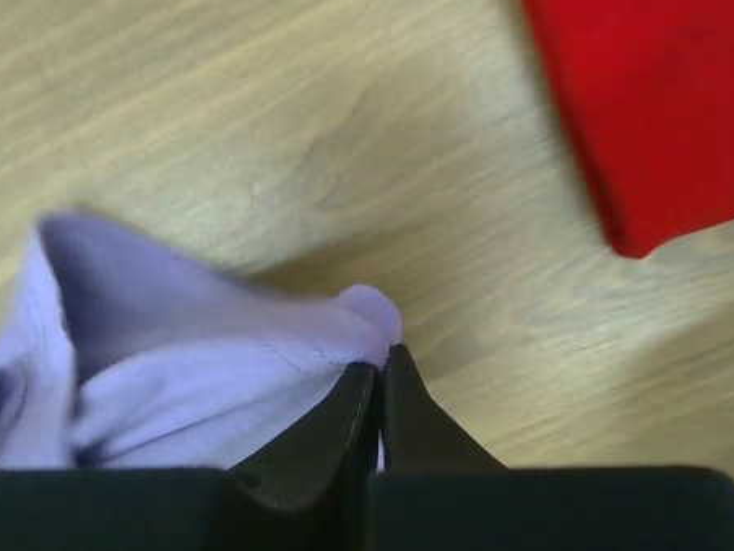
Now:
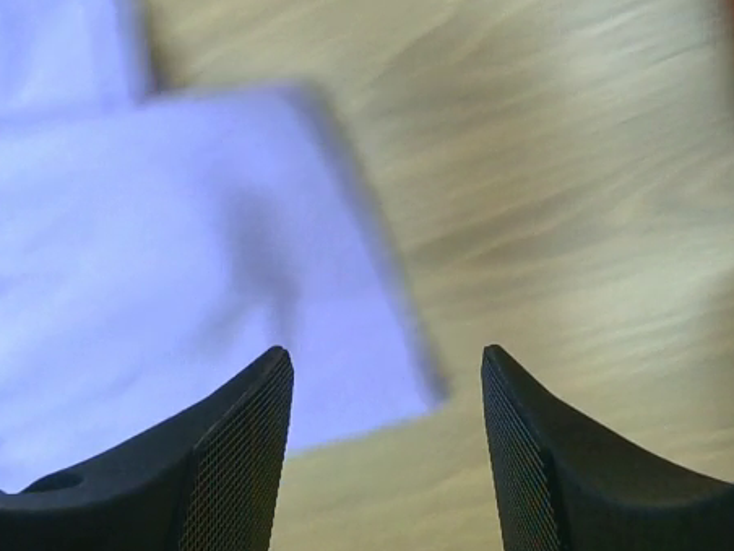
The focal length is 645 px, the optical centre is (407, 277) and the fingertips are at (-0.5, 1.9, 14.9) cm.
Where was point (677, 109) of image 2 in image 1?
[529, 226]
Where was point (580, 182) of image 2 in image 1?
[448, 306]
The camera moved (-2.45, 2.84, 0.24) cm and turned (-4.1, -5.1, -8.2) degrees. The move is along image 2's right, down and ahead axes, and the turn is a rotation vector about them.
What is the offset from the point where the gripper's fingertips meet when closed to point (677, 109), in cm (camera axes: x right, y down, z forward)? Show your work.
Same point in image 1: (529, 226)
Lens distortion: small
With the camera's turn undone = (529, 226) rotated by (4.1, 5.1, 8.2) degrees = (600, 200)
Shift in y = 200 - 109 = 91 px
Pixels from centre = 200 - 277 = -77 px
Depth = (focal length × move down - pixels from centre × move ahead) / shift = (645 × 2.84 - (-77) × 0.24) / 91 = (1831.8 - (-18.48)) / 91 = 1850.28 / 91 = 20.3 cm
Right of the camera = (x - centre x) × depth / focal length = (677 - 407) × 20.3 / 645 = 8.5 cm
Down from the camera = (y - centre y) × depth / focal length = (109 - 277) × 20.3 / 645 = -5.3 cm
Offset = (right, down, depth) - fingertips = (8.5, -5.3, 20.3) - (-0.5, 1.9, 14.9) = (9.0, -7.2, 5.4) cm
Would the fingertips close on that exact spot? no
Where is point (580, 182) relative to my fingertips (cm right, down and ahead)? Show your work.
Same point in image 1: (448, 306)
Lens distortion: small
With the camera's turn undone = (448, 306) rotated by (4.1, 5.1, 8.2) degrees = (505, 270)
Shift in y = 270 - 182 = 88 px
Pixels from centre = 270 - 277 = -7 px
Depth = (focal length × move down - pixels from centre × move ahead) / shift = (645 × 2.84 - (-7) × 0.24) / 88 = (1831.8 - (-1.68)) / 88 = 1833.48 / 88 = 20.8 cm
Right of the camera = (x - centre x) × depth / focal length = (580 - 407) × 20.8 / 645 = 5.6 cm
Down from the camera = (y - centre y) × depth / focal length = (182 - 277) × 20.8 / 645 = -3.1 cm
Offset = (right, down, depth) - fingertips = (5.6, -3.1, 20.8) - (-0.5, 1.9, 14.9) = (6.1, -5.0, 5.9) cm
Would the fingertips close on that exact spot? no
